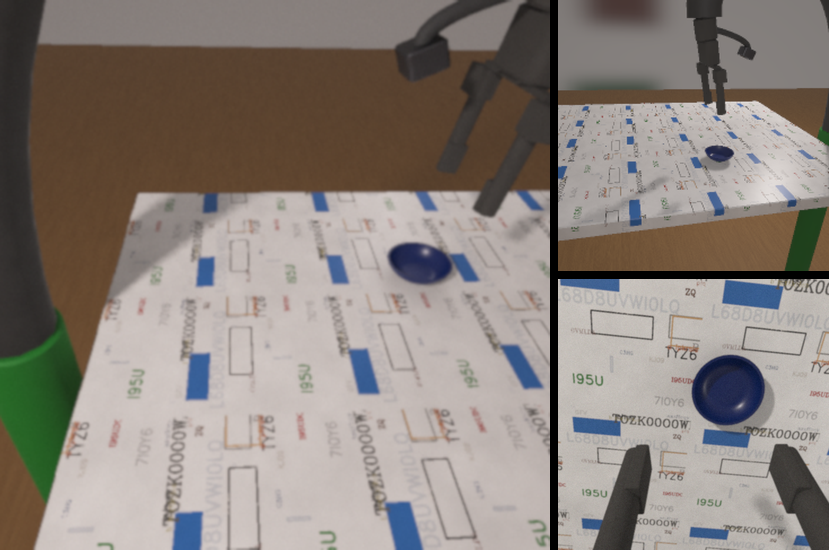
[INFO] straight-line distance the bowl at (x=728, y=389) to point (x=672, y=299): 0.110 m
[INFO] straight-line distance point (x=709, y=381) to point (x=671, y=389): 0.044 m
[INFO] straight-line distance point (x=722, y=353) to point (x=620, y=397): 0.125 m
[INFO] straight-line distance point (x=773, y=497) to point (x=753, y=524): 0.055 m
[INFO] farther target (point (x=753, y=524), the bowl at (x=728, y=389)): point (x=753, y=524)
[INFO] point (x=620, y=397) farther than point (x=672, y=299) by: 0.035 m
